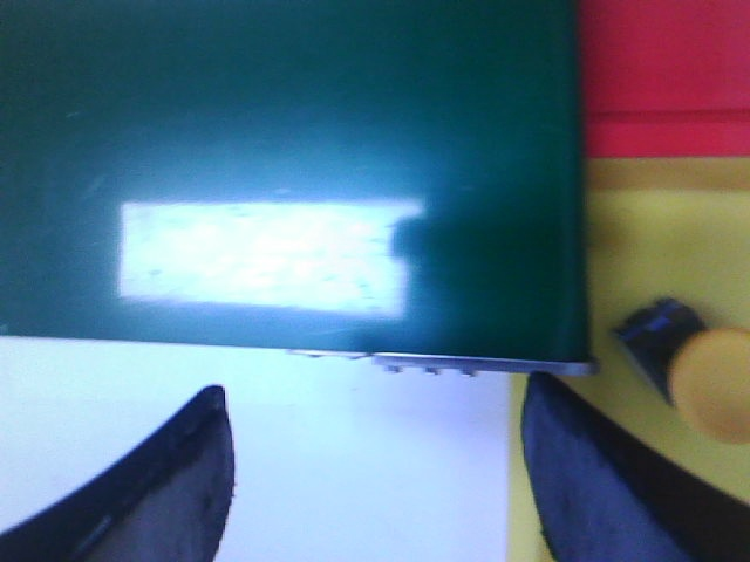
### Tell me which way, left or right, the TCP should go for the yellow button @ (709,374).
right

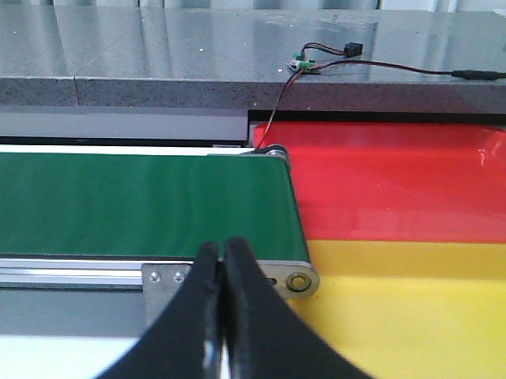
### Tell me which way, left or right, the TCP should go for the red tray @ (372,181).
right

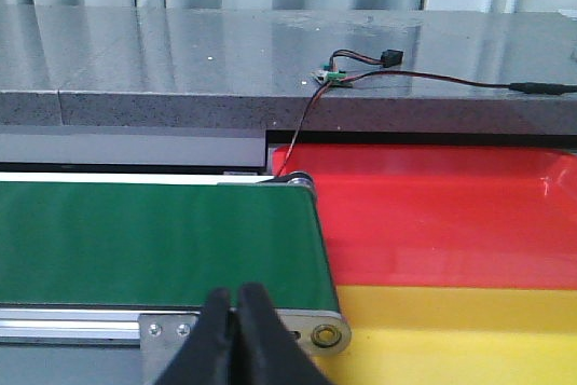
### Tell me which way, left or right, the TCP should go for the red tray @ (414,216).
right

